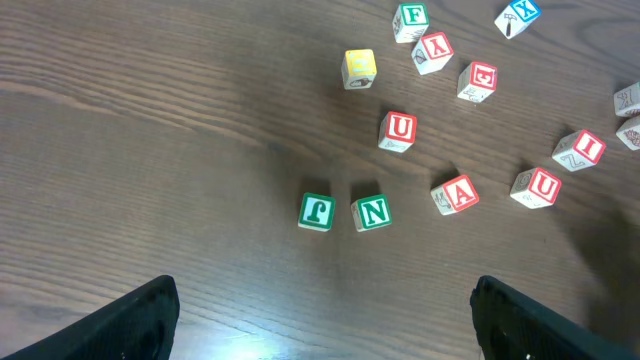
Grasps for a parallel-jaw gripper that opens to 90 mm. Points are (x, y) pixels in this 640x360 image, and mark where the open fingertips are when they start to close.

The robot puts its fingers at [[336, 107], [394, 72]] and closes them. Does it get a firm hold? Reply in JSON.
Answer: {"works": false, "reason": "slips"}

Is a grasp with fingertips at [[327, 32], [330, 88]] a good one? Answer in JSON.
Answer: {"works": false, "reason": "misses"}

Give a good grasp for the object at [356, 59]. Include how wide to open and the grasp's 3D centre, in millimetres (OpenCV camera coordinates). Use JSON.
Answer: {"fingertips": [[333, 76], [379, 73]], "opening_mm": 53, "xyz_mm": [40, -120, 368]}

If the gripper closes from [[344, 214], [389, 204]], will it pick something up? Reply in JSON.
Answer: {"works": true}

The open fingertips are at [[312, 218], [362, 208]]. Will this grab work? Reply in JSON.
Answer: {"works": false, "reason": "finger_hits_object"}

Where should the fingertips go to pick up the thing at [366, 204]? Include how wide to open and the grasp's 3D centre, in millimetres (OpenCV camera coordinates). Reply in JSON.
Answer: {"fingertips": [[344, 220], [392, 209]], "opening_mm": 52, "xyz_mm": [48, 35, 331]}

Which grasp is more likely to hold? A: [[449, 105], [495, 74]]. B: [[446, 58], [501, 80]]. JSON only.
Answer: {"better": "A", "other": "slips"}

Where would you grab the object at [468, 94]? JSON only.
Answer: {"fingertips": [[443, 74], [500, 91]]}

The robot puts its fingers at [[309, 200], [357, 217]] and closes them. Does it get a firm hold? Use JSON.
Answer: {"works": false, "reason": "finger_hits_object"}

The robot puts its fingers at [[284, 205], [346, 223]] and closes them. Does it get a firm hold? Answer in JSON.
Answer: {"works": true}

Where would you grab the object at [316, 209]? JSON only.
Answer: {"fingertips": [[289, 210], [340, 219]]}

